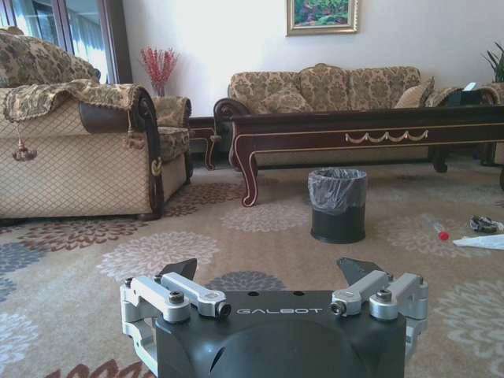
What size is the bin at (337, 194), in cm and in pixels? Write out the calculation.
True size ≈ 32.0 cm
Edge pixels: (337, 168), (337, 242)
Size in pixels = 242 - 168 = 74 px
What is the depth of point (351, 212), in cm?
119.0
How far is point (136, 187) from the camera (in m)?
1.53
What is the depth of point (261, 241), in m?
1.29
